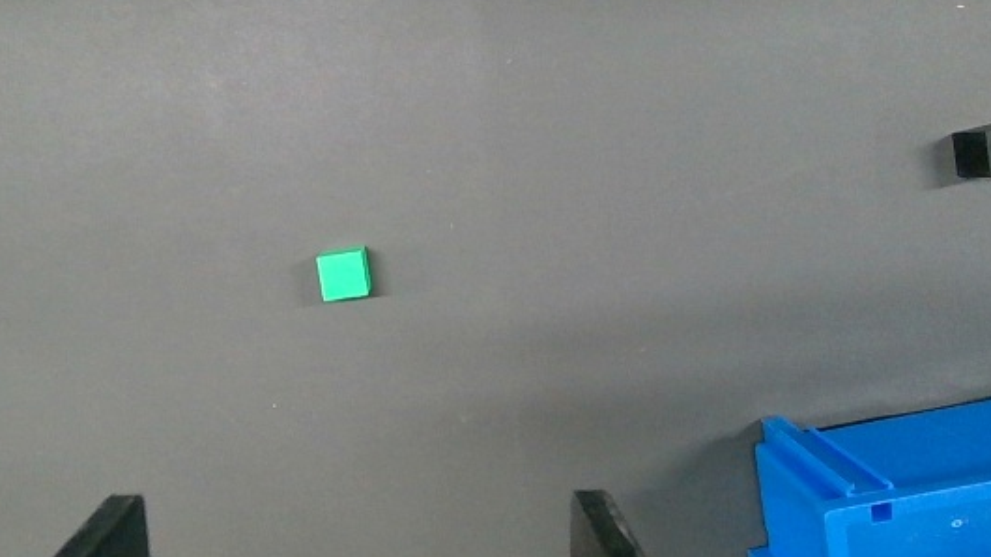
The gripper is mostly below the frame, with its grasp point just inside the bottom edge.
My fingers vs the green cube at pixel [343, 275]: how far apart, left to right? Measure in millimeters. left by 42
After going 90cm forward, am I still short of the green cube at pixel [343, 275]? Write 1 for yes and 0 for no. 0
